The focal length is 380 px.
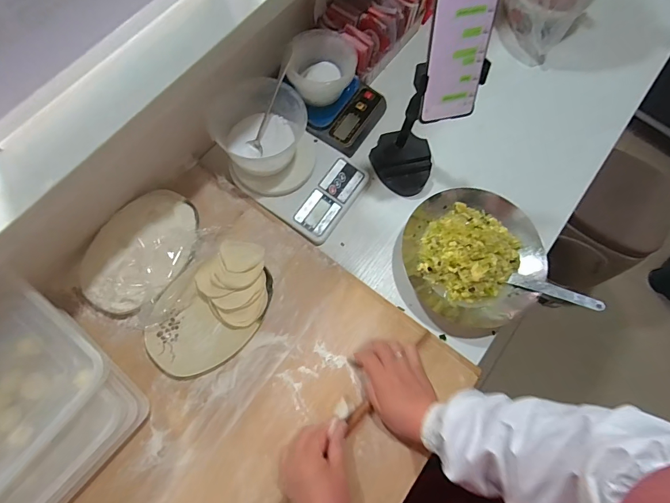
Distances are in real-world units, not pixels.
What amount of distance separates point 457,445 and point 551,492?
0.107 metres

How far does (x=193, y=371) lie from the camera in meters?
0.541

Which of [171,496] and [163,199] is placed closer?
[171,496]

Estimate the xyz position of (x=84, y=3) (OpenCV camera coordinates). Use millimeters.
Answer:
(-233, -230, 341)

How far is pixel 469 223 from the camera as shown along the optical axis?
23.84 inches

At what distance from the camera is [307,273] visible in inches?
23.51

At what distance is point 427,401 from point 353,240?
0.272 m

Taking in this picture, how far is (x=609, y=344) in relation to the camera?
1.542m

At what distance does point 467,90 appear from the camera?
0.481 meters

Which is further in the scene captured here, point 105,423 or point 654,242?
point 654,242

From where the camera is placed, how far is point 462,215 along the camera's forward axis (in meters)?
0.621

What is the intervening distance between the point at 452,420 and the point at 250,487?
0.281 metres

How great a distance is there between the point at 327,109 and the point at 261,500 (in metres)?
0.619

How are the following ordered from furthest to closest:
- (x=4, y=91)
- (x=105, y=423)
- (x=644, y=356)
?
(x=644, y=356) → (x=105, y=423) → (x=4, y=91)

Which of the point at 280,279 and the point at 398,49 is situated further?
the point at 398,49

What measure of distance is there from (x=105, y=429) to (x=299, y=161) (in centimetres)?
46.5

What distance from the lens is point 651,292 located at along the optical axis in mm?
1473

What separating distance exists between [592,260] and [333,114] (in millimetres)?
942

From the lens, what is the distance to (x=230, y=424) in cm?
52.7

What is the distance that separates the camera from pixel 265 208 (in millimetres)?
625

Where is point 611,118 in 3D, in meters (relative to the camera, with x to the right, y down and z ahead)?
(0.519, -0.250, 0.731)

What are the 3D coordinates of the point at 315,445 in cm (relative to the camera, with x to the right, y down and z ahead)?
(-2.5, 23.7, 46.6)

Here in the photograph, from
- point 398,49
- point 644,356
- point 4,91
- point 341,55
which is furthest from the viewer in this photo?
point 644,356
